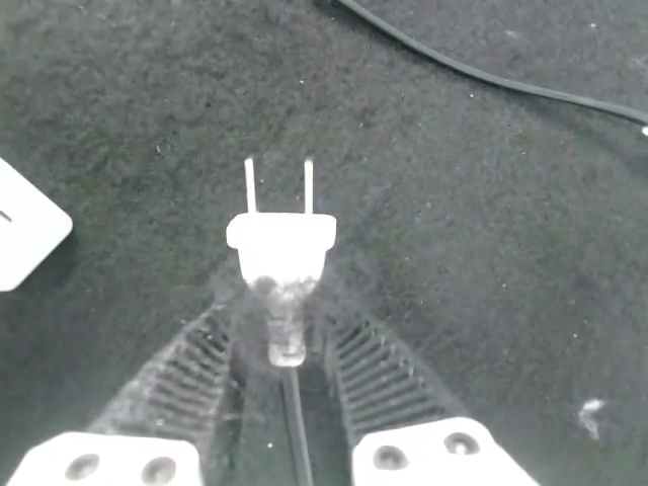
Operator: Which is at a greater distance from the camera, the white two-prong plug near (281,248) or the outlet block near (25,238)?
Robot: the outlet block
